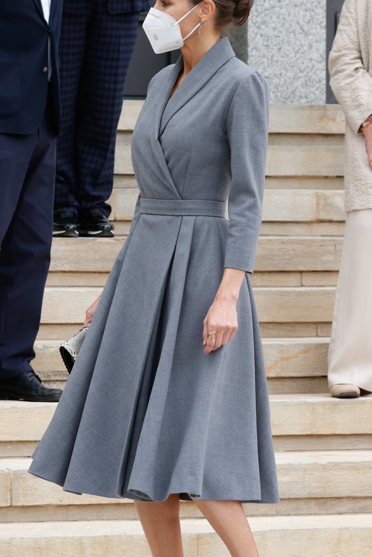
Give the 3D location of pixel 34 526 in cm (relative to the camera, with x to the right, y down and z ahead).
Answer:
(-56, 91, 828)

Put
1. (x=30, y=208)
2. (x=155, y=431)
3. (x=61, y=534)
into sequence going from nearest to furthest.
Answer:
(x=155, y=431) < (x=61, y=534) < (x=30, y=208)

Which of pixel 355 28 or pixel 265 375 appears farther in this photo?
pixel 355 28

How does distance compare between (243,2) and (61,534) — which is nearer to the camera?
(243,2)

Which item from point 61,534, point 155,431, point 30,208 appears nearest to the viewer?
point 155,431

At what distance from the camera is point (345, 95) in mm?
10092

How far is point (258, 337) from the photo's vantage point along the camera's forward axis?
6.40m

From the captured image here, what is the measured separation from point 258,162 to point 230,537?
1.03 m

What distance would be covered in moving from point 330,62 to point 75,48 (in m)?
1.55

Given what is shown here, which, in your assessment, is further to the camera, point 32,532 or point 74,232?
point 74,232

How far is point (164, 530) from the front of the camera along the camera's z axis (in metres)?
6.41

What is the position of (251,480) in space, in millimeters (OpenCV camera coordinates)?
(180, 552, 6139)

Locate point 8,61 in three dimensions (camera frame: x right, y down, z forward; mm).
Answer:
(-734, -902, 9344)

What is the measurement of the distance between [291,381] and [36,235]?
1.49m

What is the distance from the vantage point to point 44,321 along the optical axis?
10.4m

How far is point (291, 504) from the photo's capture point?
8.85m

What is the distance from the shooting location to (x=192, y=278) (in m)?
6.25

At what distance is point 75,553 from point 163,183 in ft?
6.86

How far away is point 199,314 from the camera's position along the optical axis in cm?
621

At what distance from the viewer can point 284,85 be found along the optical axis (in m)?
14.5

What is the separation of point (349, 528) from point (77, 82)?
149 inches

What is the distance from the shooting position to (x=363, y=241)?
9967 millimetres

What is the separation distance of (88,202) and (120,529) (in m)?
3.53
